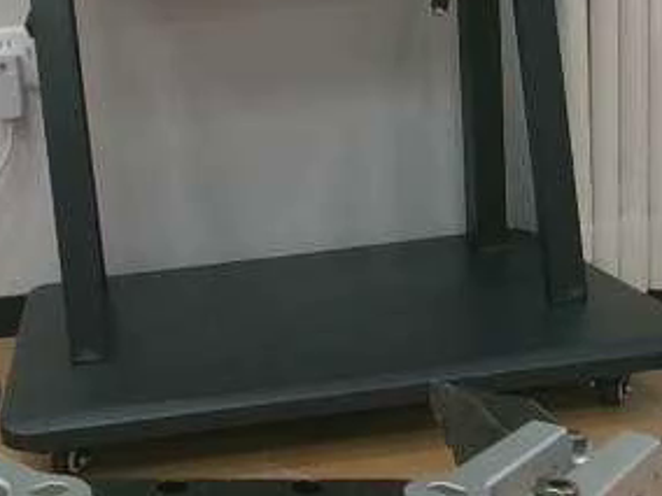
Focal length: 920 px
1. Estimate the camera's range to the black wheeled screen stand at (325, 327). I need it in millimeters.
1017
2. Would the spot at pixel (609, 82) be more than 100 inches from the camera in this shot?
Nope
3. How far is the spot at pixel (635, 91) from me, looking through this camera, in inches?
46.8
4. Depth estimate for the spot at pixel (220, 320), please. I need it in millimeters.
1048
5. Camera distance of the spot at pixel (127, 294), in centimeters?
114.0
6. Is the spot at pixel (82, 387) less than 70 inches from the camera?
Yep
